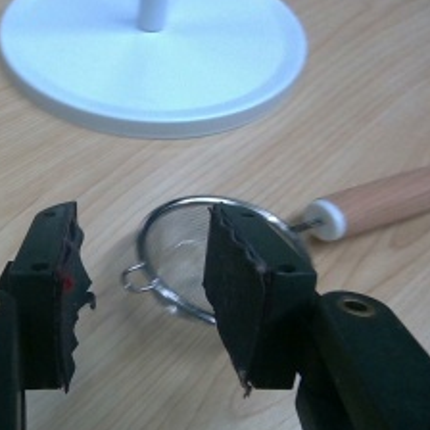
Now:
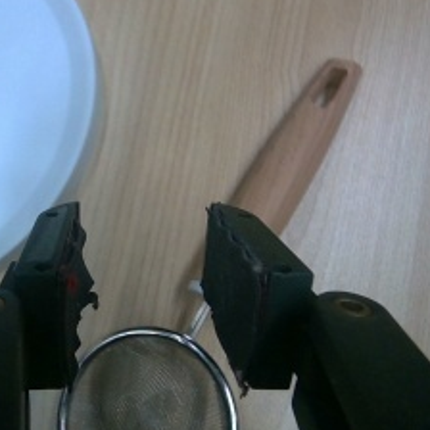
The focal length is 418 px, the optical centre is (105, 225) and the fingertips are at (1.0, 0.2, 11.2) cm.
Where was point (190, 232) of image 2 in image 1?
[310, 194]
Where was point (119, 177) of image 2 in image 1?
[274, 139]
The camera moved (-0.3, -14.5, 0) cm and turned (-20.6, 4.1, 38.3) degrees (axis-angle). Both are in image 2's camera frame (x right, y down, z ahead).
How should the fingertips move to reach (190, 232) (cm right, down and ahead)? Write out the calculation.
Match in image 1: (310, 194)
Lens distortion: small
Corrected for the turn = (310, 194) rotated by (20.6, -4.1, -38.3) degrees = (181, -86)
Shift in y = -86 − 232 = -318 px
Pixels from centre = -86 − 225 = -311 px
Depth = (focal length × move down − pixels from centre × move ahead) / shift = (418 × (-14.5) − (-311) × 0) / (-318) = (-6061 − 0) / (-318) = -6061 / (-318) = 19.1 cm
Right of the camera = (x − centre x) × depth / focal length = (190 − 105) × 19.1 / 418 = 3.9 cm
Down from the camera = (y − centre y) × depth / focal length = (232 − 225) × 19.1 / 418 = 0.3 cm
Offset = (right, down, depth) − fingertips = (3.9, 0.3, 19.1) − (1.0, 0.2, 11.2) = (2.9, 0.1, 7.9) cm
Between the fingers? no
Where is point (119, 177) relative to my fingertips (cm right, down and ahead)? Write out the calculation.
Match in image 1: (274, 139)
Lens distortion: small
Corrected for the turn = (274, 139) rotated by (20.6, -4.1, -38.3) degrees = (113, -123)
Shift in y = -123 − 177 = -300 px
Pixels from centre = -123 − 225 = -348 px
Depth = (focal length × move down − pixels from centre × move ahead) / shift = (418 × (-14.5) − (-348) × 0) / (-300) = (-6061 − 0) / (-300) = -6061 / (-300) = 20.2 cm
Right of the camera = (x − centre x) × depth / focal length = (119 − 105) × 20.2 / 418 = 0.7 cm
Down from the camera = (y − centre y) × depth / focal length = (177 − 225) × 20.2 / 418 = -2.3 cm
Offset = (right, down, depth) − fingertips = (0.7, -2.3, 20.2) − (1.0, 0.2, 11.2) = (-0.3, -2.5, 9.0) cm
Between the fingers? no
